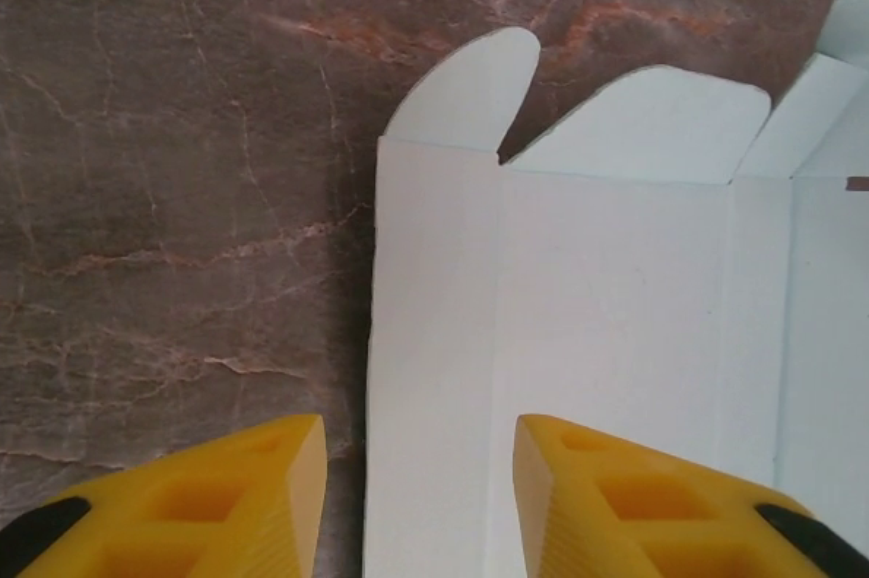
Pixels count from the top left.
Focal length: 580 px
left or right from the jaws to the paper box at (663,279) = right
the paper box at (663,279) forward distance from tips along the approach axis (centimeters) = 9.5
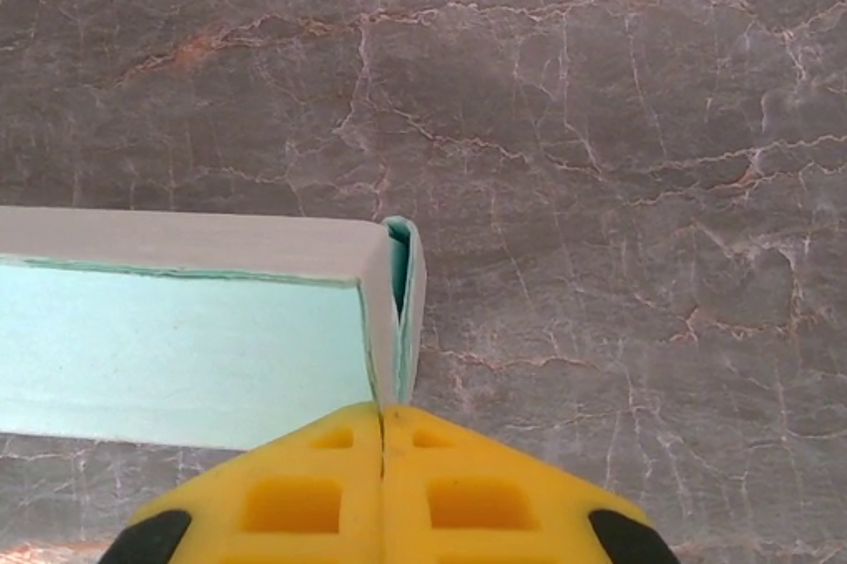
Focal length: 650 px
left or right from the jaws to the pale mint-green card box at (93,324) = left
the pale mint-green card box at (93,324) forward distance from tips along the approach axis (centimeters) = 1.8
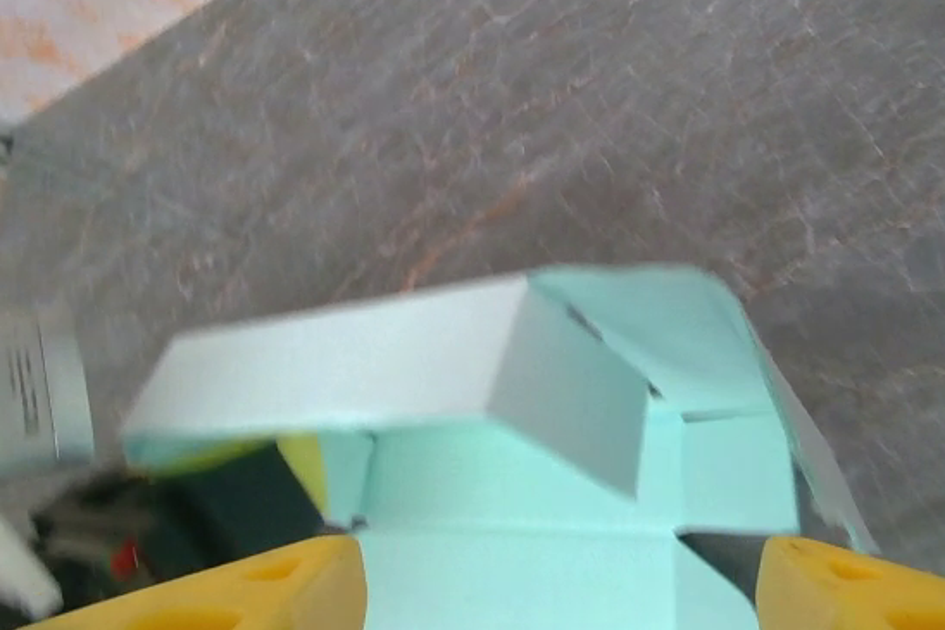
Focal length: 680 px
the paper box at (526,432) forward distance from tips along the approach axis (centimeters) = 5.1
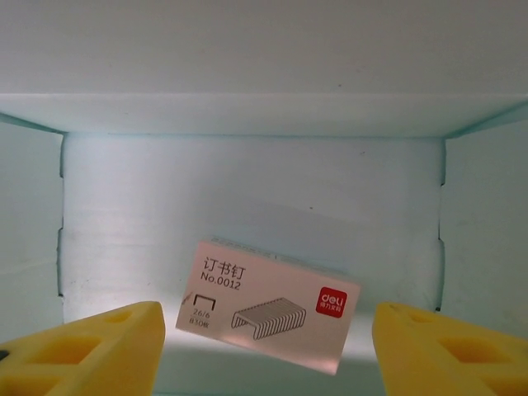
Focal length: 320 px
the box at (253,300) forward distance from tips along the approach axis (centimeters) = 1.0
